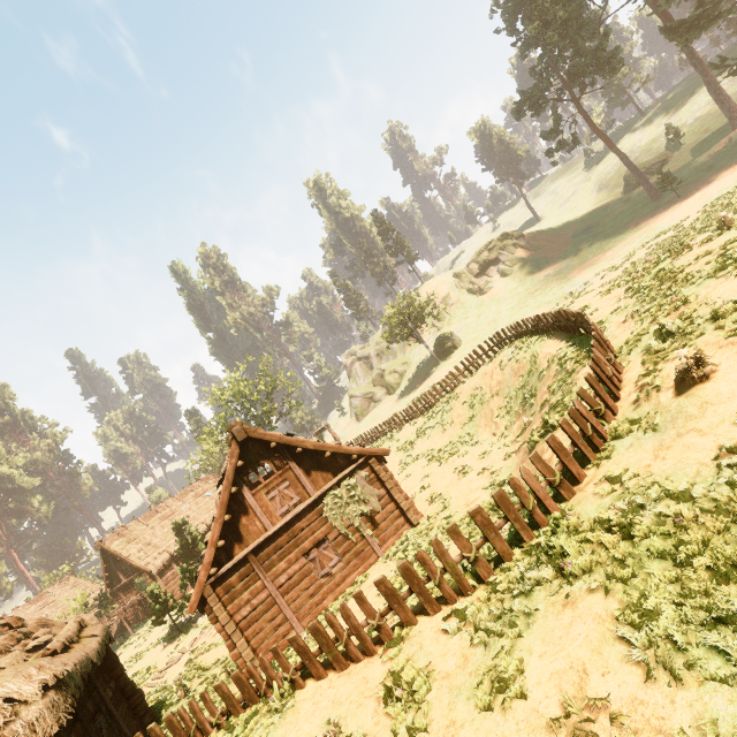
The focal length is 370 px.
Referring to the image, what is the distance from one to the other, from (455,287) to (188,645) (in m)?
54.1

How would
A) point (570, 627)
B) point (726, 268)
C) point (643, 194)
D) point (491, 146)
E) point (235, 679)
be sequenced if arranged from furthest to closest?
point (491, 146) → point (643, 194) → point (726, 268) → point (235, 679) → point (570, 627)

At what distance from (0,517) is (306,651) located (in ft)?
304

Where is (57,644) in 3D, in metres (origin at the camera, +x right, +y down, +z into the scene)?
(-8.37, 7.41, 9.90)

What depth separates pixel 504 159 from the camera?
77062 mm

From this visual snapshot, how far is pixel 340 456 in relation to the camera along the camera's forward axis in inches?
638

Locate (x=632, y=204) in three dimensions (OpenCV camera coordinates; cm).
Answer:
(3250, -2018, 4531)

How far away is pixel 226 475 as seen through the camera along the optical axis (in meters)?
14.2

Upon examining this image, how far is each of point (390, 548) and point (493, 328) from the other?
109 ft

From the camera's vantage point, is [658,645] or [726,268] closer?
[658,645]

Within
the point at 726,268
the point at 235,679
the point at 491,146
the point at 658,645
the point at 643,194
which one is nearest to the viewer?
the point at 658,645

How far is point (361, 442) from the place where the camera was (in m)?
35.9

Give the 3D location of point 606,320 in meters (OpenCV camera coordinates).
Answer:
(9.64, -1.94, 14.95)

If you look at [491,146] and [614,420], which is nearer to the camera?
[614,420]

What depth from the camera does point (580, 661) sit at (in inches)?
189

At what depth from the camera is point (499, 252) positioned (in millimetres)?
56469

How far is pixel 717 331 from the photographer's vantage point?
8.57 meters

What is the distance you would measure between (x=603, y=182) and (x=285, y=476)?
75.2 metres

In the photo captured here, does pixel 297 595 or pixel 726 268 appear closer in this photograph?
pixel 726 268

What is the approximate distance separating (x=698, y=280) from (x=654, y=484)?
28.0 feet

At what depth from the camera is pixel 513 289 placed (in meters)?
50.2

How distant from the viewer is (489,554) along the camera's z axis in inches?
360

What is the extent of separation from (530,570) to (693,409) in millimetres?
4612
